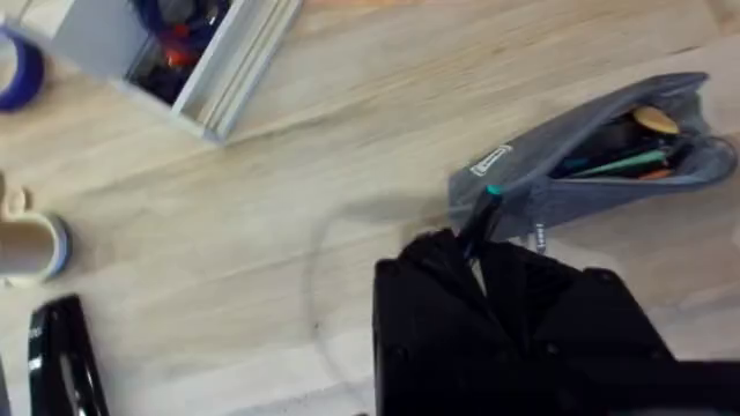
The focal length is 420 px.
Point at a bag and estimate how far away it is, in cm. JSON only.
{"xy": [550, 198], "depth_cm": 34.4}
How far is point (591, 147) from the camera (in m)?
0.39
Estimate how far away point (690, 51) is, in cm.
40.8
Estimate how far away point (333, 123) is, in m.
0.45
